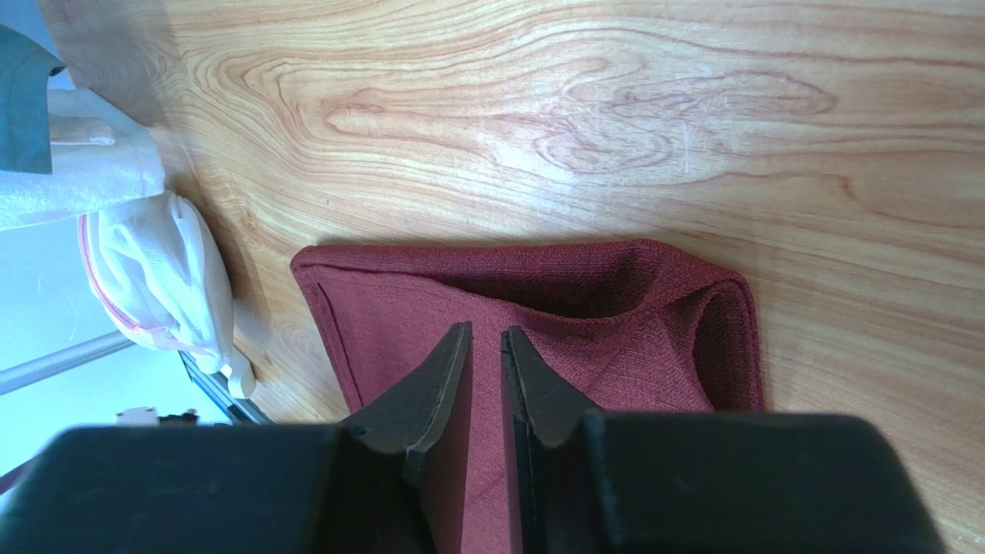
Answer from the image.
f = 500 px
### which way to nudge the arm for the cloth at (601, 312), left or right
right

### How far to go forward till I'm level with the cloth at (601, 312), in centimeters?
1.6

